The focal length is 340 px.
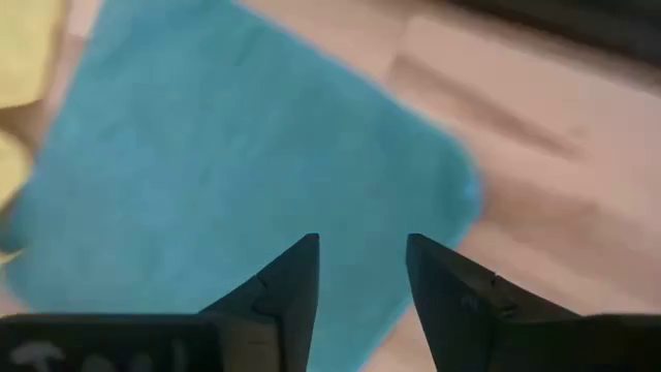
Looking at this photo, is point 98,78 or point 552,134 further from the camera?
point 98,78

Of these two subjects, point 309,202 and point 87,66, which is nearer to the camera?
point 309,202

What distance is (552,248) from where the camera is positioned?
0.543ft

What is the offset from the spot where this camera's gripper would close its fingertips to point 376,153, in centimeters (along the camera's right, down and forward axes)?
(1.4, -3.7, 7.8)

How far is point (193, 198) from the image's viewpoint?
0.734 ft

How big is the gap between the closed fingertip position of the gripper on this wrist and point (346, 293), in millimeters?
97

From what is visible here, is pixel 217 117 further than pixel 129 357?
Yes

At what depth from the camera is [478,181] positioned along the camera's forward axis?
0.570ft

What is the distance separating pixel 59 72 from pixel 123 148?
0.281ft

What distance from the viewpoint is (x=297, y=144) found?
0.658 ft

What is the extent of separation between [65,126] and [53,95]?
0.027 meters

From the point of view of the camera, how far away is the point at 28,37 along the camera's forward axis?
0.261m

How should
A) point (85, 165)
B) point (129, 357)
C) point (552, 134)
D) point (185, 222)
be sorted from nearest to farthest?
1. point (129, 357)
2. point (552, 134)
3. point (185, 222)
4. point (85, 165)

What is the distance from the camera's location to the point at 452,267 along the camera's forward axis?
3.09 inches

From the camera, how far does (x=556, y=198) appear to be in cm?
16.4

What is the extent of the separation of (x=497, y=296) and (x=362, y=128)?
0.137 meters

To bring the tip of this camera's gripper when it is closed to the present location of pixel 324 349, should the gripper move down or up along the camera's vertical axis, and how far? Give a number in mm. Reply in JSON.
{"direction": "down", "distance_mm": 80}

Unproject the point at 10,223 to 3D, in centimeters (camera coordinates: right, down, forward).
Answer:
(-27.0, 3.1, 27.8)

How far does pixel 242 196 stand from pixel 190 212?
0.136 feet

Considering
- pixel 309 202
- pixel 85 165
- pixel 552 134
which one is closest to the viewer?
pixel 552 134

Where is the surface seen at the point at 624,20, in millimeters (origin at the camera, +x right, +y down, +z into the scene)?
(126, -72, 143)

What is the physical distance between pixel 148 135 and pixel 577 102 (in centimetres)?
25.7

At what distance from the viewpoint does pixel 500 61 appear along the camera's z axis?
0.168m

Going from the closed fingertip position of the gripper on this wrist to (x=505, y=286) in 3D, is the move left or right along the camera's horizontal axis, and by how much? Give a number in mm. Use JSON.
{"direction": "right", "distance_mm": 25}

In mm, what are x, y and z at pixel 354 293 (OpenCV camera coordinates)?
(13, 62, 194)

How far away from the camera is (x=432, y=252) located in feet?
0.288

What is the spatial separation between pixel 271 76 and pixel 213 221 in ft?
0.328
